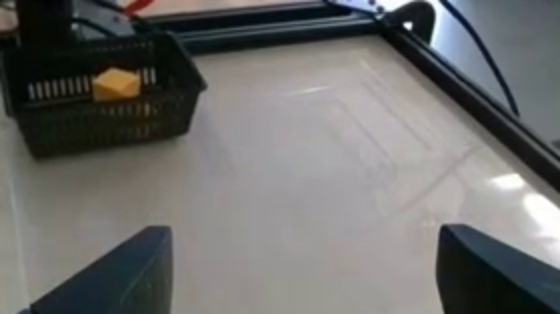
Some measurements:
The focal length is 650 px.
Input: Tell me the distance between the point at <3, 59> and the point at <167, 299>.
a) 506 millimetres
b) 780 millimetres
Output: a
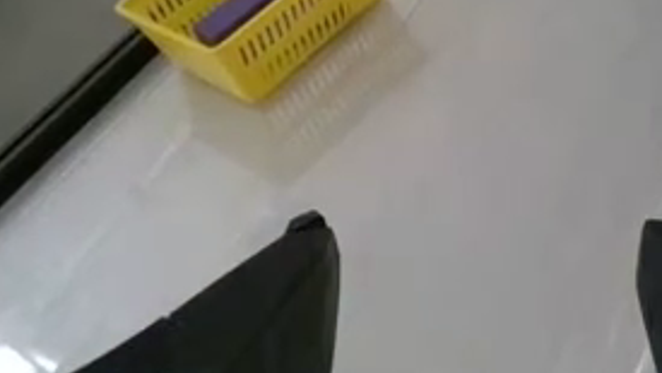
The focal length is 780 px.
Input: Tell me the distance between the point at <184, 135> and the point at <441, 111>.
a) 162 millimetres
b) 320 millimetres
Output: a
